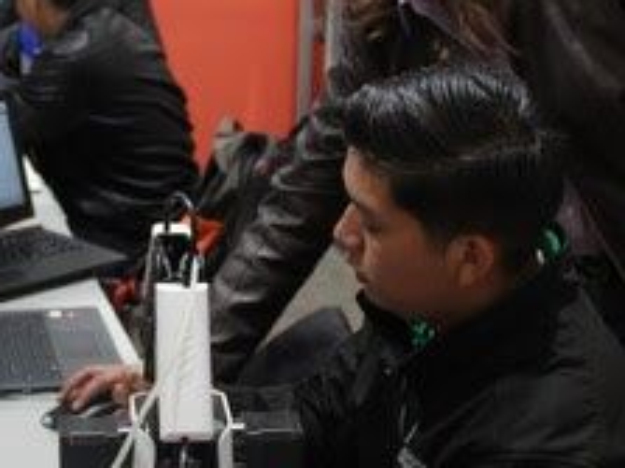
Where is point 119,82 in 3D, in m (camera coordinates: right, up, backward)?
(-0.46, 0.36, -3.10)

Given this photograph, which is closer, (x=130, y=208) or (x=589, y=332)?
(x=589, y=332)

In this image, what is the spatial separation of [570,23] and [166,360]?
0.86 metres

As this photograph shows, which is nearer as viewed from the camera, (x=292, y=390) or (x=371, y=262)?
(x=371, y=262)

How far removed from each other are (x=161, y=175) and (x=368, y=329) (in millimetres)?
1646

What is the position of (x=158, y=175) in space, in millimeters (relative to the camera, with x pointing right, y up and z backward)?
(-368, 140, -3162)

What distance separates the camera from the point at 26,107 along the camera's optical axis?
10.2ft

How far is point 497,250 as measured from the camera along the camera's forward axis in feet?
4.31

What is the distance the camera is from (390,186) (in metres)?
1.30

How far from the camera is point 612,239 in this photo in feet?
5.83

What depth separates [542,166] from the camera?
1.31 m

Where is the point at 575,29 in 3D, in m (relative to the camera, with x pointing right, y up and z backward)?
(0.33, 0.26, -1.73)

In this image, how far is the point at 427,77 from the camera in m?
1.32

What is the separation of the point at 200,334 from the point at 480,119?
0.38m

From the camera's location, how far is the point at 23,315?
82.2 inches

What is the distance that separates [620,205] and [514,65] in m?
0.23

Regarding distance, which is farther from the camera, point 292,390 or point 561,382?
point 292,390

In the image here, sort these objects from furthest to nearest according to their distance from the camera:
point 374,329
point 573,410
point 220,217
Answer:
point 220,217 > point 374,329 > point 573,410

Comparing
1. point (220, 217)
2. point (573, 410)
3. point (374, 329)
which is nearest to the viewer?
point (573, 410)

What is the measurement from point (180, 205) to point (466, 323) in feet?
0.98

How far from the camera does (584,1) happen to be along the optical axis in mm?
1722

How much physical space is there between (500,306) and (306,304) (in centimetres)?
310

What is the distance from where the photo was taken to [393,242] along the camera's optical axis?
1.32 meters
